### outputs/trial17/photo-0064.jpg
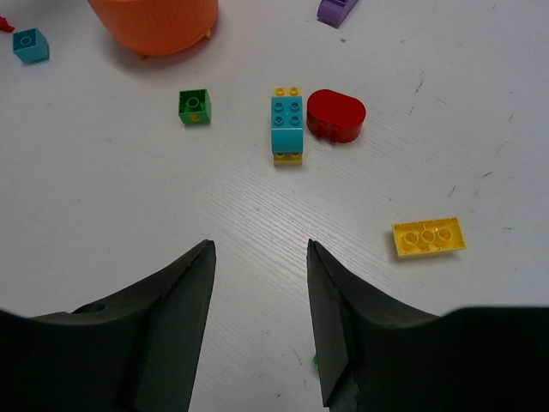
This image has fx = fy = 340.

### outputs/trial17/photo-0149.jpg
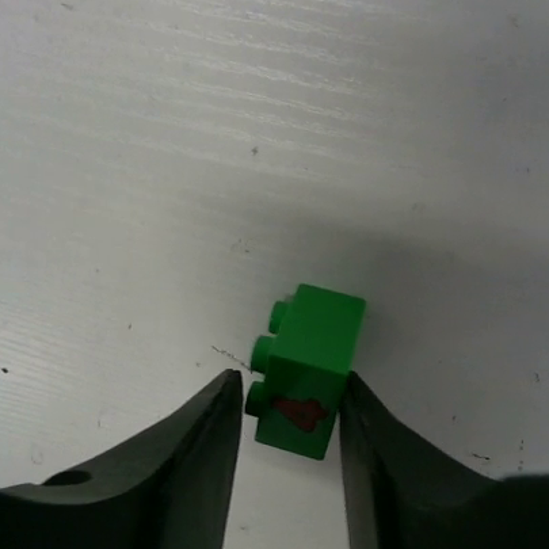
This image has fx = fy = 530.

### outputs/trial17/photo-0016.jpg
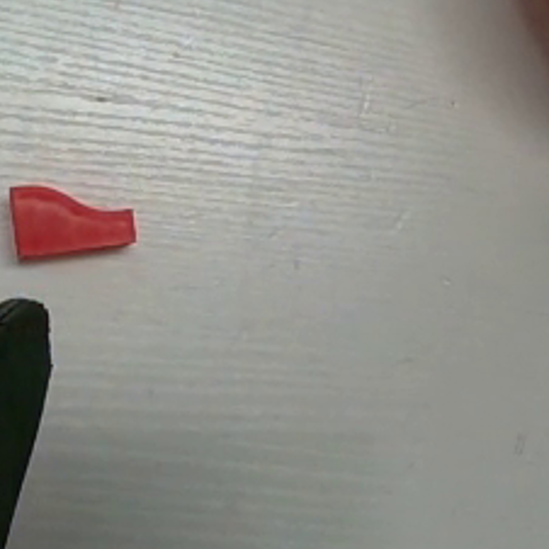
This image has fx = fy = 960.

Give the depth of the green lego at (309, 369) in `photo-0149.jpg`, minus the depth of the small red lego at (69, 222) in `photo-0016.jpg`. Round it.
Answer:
-14 cm
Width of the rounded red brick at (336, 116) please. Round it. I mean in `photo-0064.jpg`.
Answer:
~6 cm
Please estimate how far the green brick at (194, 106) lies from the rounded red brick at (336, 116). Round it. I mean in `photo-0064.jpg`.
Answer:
~16 cm
